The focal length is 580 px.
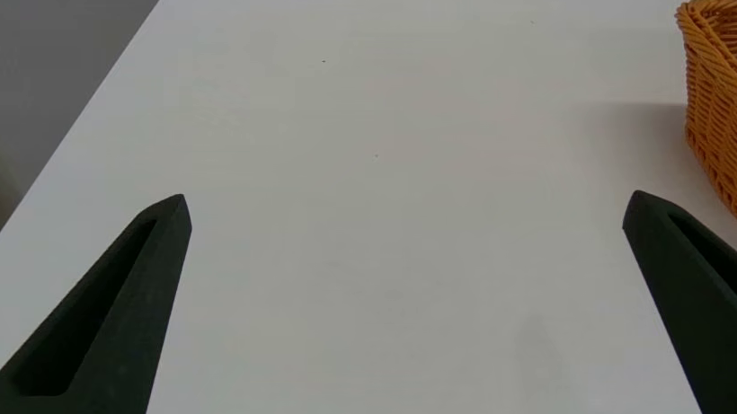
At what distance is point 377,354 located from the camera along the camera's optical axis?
0.30 meters

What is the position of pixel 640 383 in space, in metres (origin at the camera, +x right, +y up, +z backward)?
(0.143, -0.093, -0.297)

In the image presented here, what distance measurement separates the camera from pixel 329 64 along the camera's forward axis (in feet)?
1.66

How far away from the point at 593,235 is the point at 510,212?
55 millimetres

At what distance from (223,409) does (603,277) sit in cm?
23.1

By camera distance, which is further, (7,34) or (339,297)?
(7,34)

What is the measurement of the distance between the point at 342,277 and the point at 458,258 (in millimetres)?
73

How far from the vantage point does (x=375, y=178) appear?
405 mm

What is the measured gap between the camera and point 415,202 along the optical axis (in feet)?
1.27

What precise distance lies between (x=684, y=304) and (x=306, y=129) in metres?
0.36

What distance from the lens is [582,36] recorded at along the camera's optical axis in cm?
56.4

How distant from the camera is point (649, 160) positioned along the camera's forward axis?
435 millimetres

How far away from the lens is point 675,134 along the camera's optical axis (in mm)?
459

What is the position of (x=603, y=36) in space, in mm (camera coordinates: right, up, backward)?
(228, 165, -565)

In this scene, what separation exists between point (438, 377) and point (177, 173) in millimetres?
226

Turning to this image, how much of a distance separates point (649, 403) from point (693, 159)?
8.91 inches

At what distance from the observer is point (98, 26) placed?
0.78 m

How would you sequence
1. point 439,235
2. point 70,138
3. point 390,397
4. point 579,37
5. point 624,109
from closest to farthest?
point 390,397 < point 439,235 < point 70,138 < point 624,109 < point 579,37

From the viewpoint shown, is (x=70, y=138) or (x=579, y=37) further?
(x=579, y=37)

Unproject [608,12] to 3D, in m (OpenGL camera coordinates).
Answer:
(0.247, 0.201, -0.603)

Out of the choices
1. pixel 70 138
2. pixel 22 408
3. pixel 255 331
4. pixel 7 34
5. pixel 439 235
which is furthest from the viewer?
pixel 7 34

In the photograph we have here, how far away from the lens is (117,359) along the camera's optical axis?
0.08 meters
